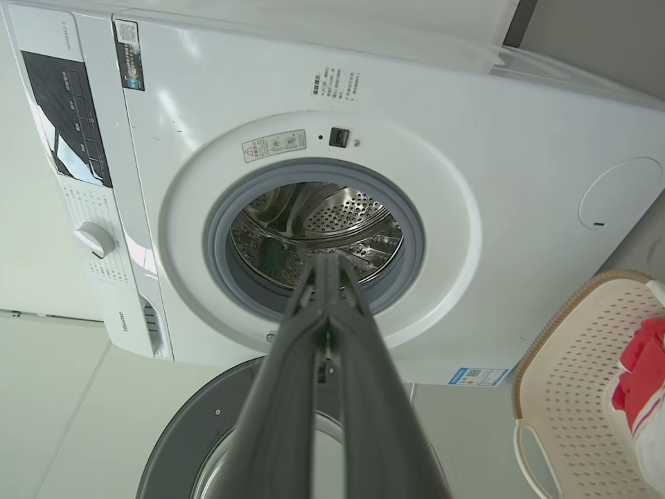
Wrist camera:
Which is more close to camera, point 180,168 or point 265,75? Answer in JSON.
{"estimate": "point 265,75"}
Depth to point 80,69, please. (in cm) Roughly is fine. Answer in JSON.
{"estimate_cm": 35}
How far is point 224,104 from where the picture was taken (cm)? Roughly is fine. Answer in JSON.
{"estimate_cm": 37}
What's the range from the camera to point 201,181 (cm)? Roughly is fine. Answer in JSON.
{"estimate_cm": 44}
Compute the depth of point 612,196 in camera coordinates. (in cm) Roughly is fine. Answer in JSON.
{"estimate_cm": 47}
